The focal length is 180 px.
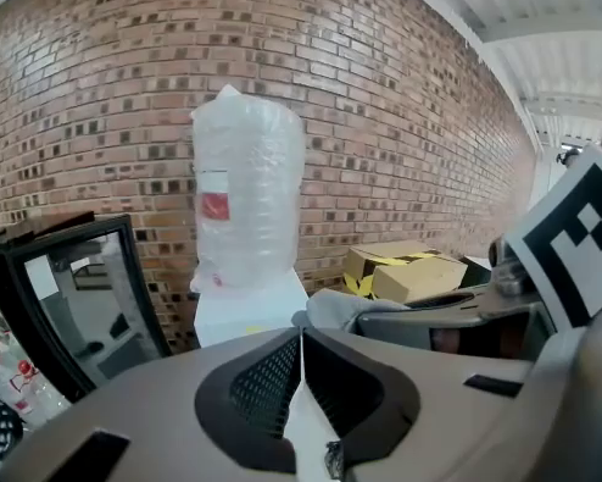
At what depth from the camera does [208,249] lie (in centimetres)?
36.1

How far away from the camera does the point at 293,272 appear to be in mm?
581

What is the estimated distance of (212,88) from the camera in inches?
17.63

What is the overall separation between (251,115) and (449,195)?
1.300 metres

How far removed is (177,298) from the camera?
686mm

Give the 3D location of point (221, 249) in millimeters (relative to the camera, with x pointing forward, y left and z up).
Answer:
(362, 164, -19)

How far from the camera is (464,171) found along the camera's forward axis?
0.990 m

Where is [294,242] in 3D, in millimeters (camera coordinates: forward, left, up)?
(455, 17, -3)

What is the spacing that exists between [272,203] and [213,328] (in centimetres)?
29.9

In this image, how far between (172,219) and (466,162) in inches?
68.53

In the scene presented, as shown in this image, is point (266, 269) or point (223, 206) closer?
point (223, 206)

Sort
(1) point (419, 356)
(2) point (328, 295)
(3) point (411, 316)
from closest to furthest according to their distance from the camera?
(1) point (419, 356)
(3) point (411, 316)
(2) point (328, 295)

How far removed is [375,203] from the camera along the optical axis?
2.693 ft

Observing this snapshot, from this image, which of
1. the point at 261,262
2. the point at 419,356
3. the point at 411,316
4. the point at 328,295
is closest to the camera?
the point at 419,356

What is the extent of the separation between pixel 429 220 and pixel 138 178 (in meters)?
1.460

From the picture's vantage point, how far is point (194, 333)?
30.64 inches

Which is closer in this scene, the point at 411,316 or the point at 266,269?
the point at 411,316

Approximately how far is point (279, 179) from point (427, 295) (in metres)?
0.503

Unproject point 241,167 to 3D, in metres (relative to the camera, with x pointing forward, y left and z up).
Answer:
(0.306, 0.107, 0.131)

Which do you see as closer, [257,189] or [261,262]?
[257,189]

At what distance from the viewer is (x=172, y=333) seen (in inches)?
29.12

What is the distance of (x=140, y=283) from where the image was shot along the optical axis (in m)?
0.466

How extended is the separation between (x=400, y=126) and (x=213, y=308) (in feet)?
3.326
